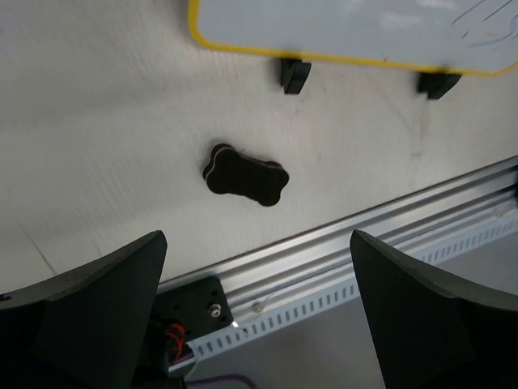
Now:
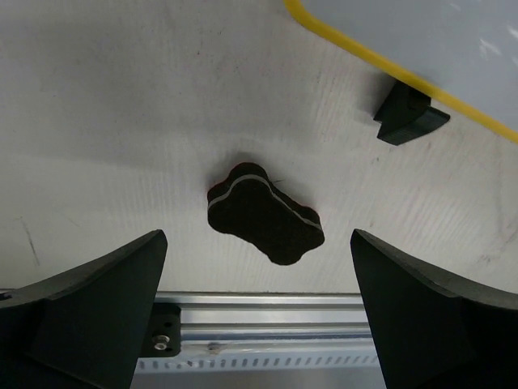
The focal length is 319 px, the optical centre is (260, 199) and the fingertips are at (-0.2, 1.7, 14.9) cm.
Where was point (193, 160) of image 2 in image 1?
[184, 155]
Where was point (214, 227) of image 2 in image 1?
[215, 191]
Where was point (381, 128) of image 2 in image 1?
[284, 88]
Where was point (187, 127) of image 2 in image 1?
[173, 135]
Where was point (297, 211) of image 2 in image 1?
[262, 163]
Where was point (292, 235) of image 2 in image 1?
[266, 179]
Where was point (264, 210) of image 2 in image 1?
[240, 167]
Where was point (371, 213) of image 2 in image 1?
[314, 149]
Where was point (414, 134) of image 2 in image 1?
[299, 81]
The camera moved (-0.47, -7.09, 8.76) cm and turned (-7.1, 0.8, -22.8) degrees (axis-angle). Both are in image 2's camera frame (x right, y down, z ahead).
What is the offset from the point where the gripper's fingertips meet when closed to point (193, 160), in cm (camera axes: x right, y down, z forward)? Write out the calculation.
Same point in image 1: (184, 155)
Lens distortion: small
Corrected for the turn = (184, 155) rotated by (7.1, -0.8, 22.8) degrees = (209, 86)
Parallax in y = 86 − 160 = -74 px
Pixels from centre = 86 − 199 = -113 px
Depth = (focal length × move down − pixels from centre × move ahead) / parallax = (319 × (-7.09) − (-113) × 8.76) / (-74) = (-2261.71 − (-989.88)) / (-74) = -1271.83 / (-74) = 17.2 cm
Right of the camera = (x − centre x) × depth / focal length = (193 − 260) × 17.2 / 319 = -3.6 cm
Down from the camera = (y − centre y) × depth / focal length = (160 − 199) × 17.2 / 319 = -2.1 cm
Offset = (right, down, depth) − fingertips = (-3.6, -2.1, 17.2) − (-0.2, 1.7, 14.9) = (-3.4, -3.8, 2.3) cm
Between the fingers? no
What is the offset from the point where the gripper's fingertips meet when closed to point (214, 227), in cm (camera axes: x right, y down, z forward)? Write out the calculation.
Same point in image 1: (215, 191)
Lens distortion: small
Corrected for the turn = (215, 191) rotated by (7.1, -0.8, 22.8) degrees = (224, 134)
Parallax in y = 134 − 227 = -93 px
Pixels from centre = 134 − 199 = -65 px
Depth = (focal length × move down − pixels from centre × move ahead) / parallax = (319 × (-7.09) − (-65) × 8.76) / (-93) = (-2261.71 − (-569.4)) / (-93) = -1692.31 / (-93) = 18.2 cm
Right of the camera = (x − centre x) × depth / focal length = (214 − 260) × 18.2 / 319 = -2.6 cm
Down from the camera = (y − centre y) × depth / focal length = (227 − 199) × 18.2 / 319 = 1.6 cm
Offset = (right, down, depth) − fingertips = (-2.6, 1.6, 18.2) − (-0.2, 1.7, 14.9) = (-2.4, -0.1, 3.3) cm
Between the fingers? no
